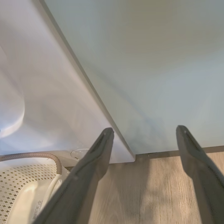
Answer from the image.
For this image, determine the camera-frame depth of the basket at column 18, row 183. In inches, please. 22.0 in
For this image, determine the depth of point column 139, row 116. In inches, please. 10.9 in
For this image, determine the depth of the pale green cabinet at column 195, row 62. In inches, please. 7.0 in
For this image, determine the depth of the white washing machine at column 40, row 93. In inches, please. 10.4 in
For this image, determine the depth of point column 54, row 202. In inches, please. 2.4 in
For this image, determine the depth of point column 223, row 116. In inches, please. 9.7 in
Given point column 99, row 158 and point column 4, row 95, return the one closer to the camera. Point column 99, row 158
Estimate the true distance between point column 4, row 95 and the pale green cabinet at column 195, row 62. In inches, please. 12.8 in
